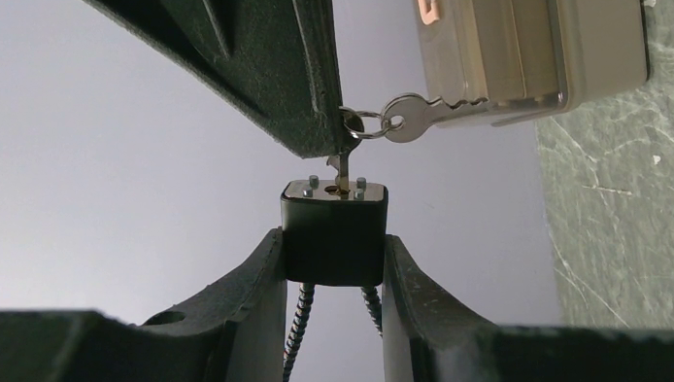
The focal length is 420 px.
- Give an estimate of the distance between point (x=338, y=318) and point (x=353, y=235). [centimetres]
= 66.1
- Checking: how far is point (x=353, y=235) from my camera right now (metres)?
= 0.130
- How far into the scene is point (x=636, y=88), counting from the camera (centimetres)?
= 48.6
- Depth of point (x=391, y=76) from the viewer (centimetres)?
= 72.6
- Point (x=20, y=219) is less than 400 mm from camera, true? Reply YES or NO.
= NO
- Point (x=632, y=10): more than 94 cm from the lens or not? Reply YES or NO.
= NO
